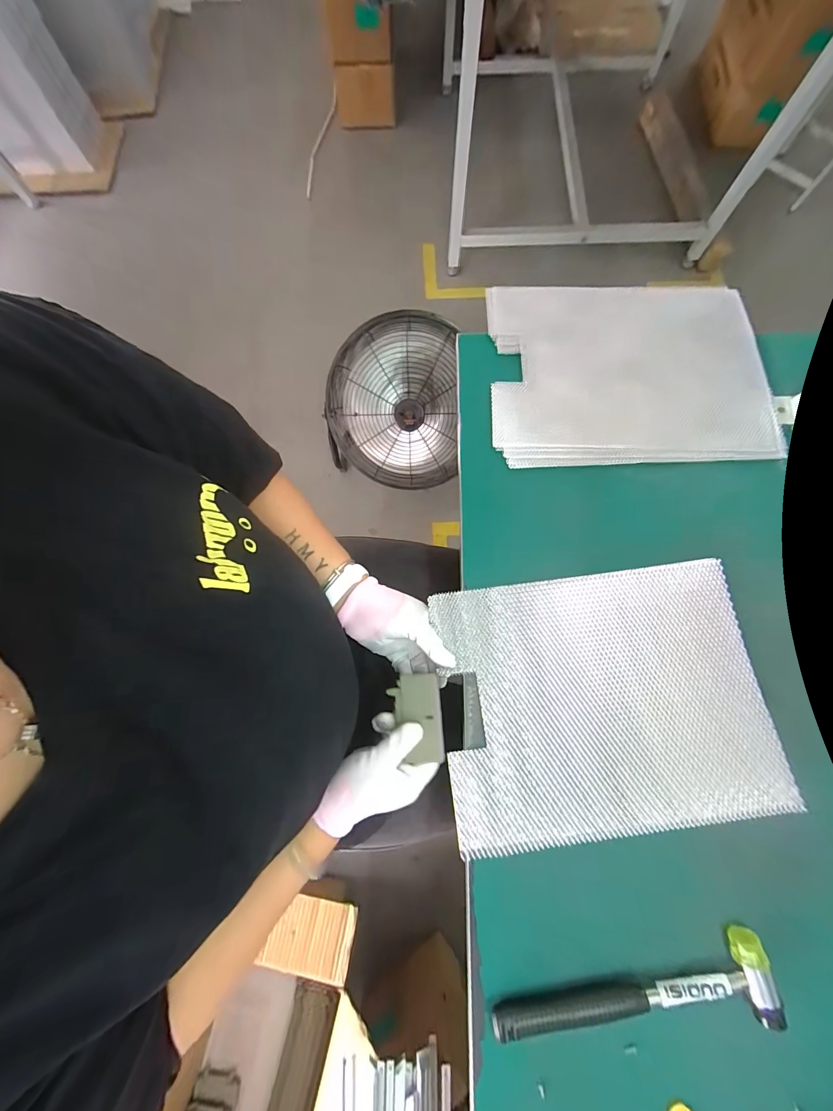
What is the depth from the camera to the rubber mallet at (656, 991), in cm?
31.6
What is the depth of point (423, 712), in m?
0.382
